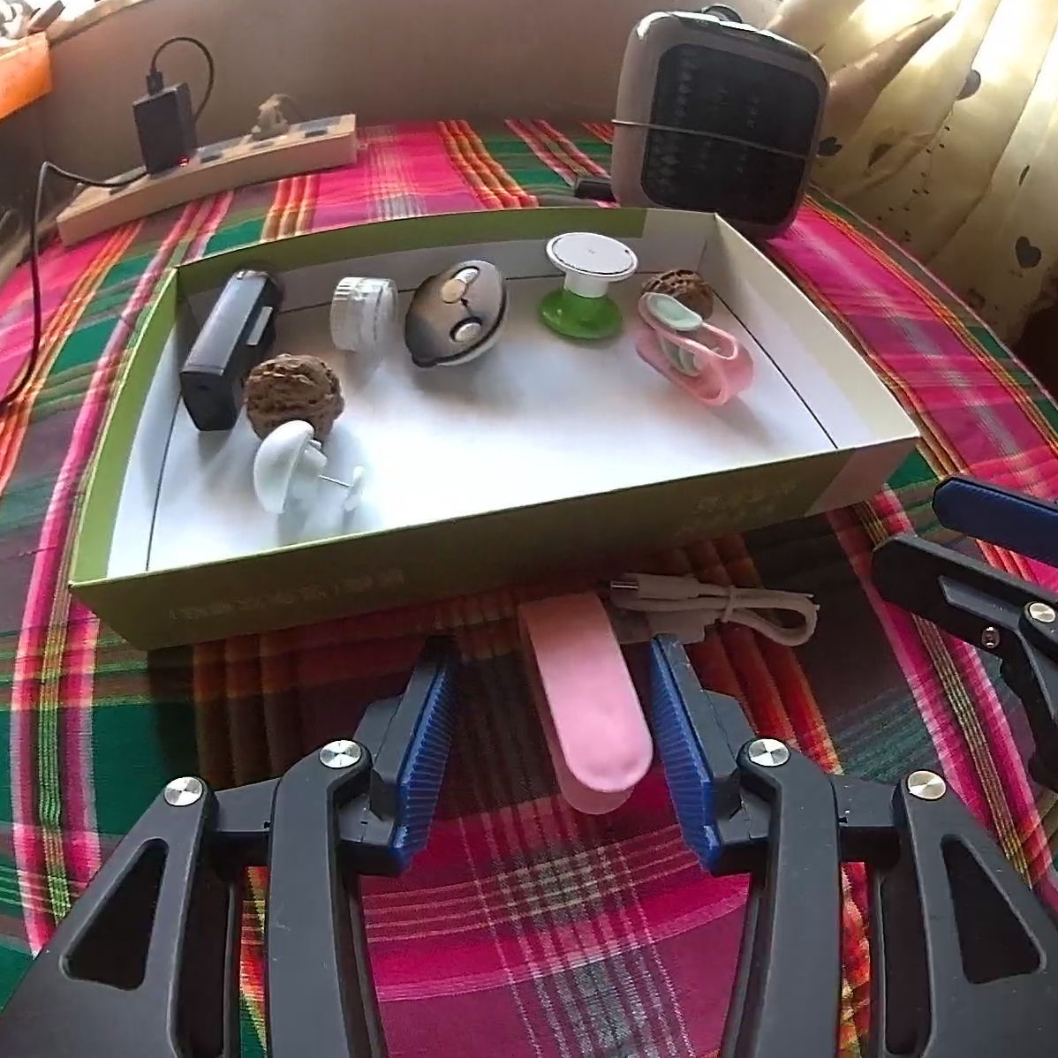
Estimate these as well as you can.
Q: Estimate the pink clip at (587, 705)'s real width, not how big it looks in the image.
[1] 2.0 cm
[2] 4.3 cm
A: [1] 2.0 cm
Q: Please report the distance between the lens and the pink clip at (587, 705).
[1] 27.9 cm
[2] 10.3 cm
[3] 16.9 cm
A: [2] 10.3 cm
